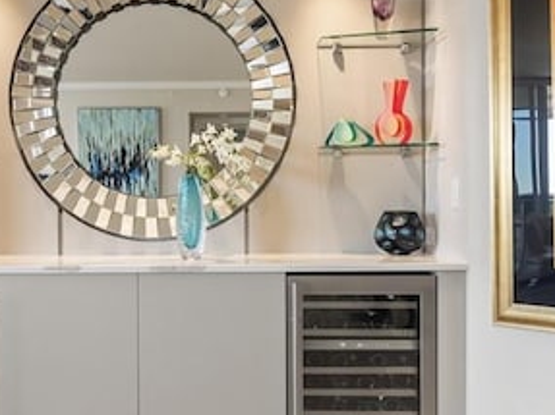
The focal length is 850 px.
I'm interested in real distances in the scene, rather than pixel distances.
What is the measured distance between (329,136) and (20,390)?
5.51 feet

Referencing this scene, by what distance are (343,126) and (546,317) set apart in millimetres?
1230

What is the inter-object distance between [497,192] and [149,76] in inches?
65.4

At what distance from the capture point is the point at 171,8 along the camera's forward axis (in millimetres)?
3883

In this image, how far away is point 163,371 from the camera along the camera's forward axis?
333 cm

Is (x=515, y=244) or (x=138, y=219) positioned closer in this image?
(x=515, y=244)

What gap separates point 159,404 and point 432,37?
6.37 feet

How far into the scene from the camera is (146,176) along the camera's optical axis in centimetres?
389

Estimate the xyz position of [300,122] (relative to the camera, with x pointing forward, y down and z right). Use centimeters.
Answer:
(391, -39, 11)

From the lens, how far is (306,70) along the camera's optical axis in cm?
389

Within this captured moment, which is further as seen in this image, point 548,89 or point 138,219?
point 138,219

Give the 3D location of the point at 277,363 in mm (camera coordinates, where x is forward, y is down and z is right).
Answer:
(3344, 607, 0)

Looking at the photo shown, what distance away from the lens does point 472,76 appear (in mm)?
3279

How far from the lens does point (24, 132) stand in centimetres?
389

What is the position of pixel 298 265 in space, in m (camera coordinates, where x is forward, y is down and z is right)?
(3.34, 0.22, 0.08)

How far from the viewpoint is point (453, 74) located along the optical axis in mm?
3482

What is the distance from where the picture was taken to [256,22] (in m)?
3.86

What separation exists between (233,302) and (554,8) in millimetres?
1601

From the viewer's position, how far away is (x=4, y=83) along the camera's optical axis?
388 cm

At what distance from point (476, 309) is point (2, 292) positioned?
1.83 metres
